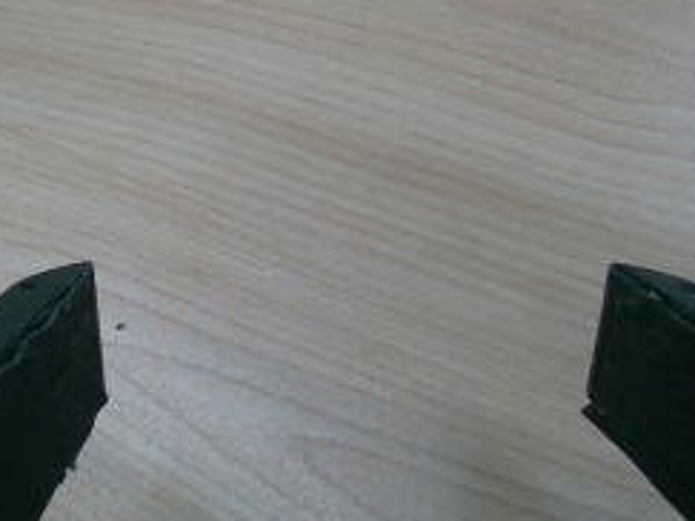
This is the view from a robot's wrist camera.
Estimate depth: point <607, 459>.
Answer:
Approximately 127 mm
What depth does the camera see point <407, 353> at?
Answer:
Approximately 136 mm
Which one's further back, point <356, 425> or point <410, 184>?
Answer:
Point <410, 184>
I'm trying to tell which is farther from the camera, point <204, 141> or point <439, 445>.
Answer:
Point <204, 141>
